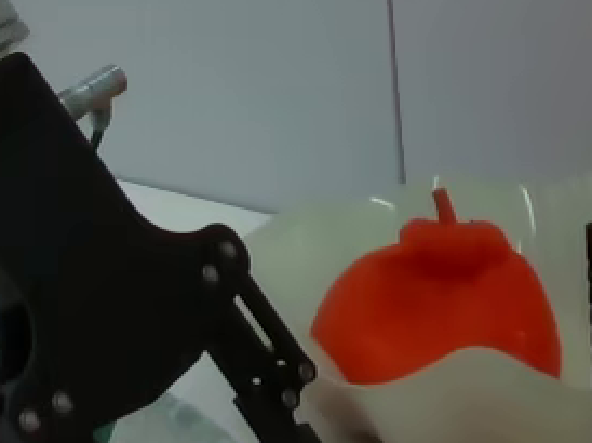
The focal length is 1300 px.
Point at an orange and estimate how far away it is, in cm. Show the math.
Location: (435, 301)
Edge pixels: (327, 292), (541, 282)
Apparent size = sqrt((541 - 327)^2 + (292 - 282)^2) = 214 px
Physical size ≈ 7.2 cm
Depth = focal length * physical size / apparent size = 1300 * 7.2 / 214 = 43.7 cm
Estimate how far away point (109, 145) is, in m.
0.875
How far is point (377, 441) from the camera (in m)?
0.461
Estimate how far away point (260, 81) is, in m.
0.728
